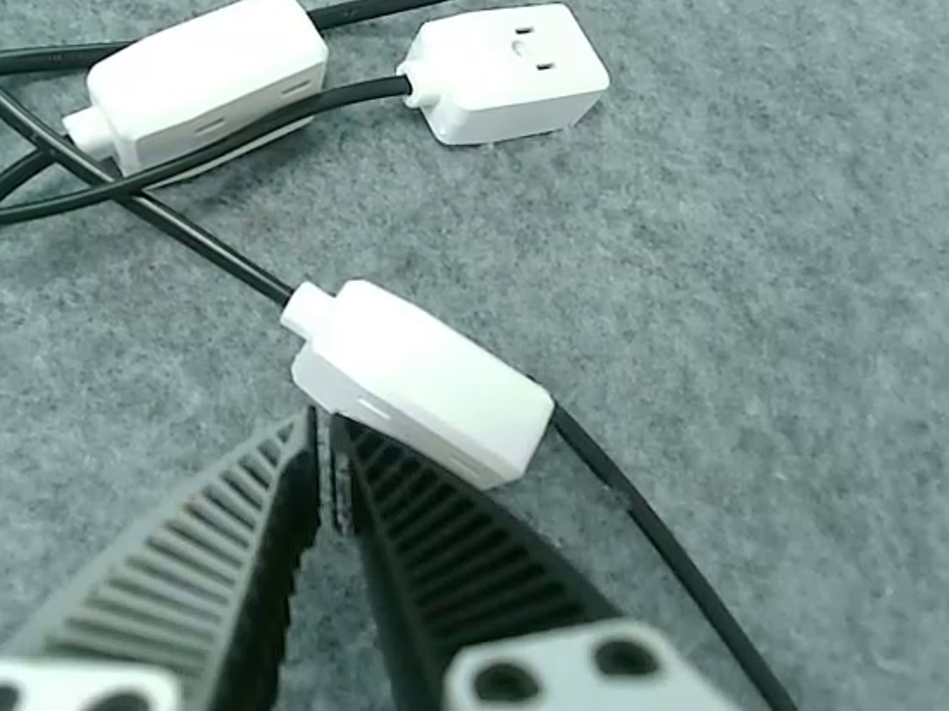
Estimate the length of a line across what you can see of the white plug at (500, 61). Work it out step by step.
Actual size ~ 3.3 cm
Opposite edges: (492, 10), (514, 136)
Apparent size = sqrt((514 - 492)**2 + (136 - 10)**2) = 128 px
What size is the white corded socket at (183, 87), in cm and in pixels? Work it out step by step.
Actual size ~ 5.7 cm
Opposite edges: (74, 140), (313, 25)
Apparent size = sqrt((313 - 74)**2 + (140 - 25)**2) = 265 px
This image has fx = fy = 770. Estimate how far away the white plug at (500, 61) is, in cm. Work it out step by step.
Distance from the camera = focal length * actual size / apparent size = 770 * 3.3 / 128 = 19.9 cm
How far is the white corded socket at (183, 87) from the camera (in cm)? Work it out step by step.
Distance from the camera = focal length * actual size / apparent size = 770 * 5.7 / 265 = 16.6 cm
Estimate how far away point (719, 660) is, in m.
0.183
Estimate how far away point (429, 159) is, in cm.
20.7
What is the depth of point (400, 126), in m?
0.207
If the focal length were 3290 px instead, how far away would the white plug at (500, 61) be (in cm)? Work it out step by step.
Distance from the camera = focal length * actual size / apparent size = 3290 * 3.3 / 128 = 84.8 cm
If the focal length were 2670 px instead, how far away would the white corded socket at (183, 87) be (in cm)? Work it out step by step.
Distance from the camera = focal length * actual size / apparent size = 2670 * 5.7 / 265 = 57.4 cm
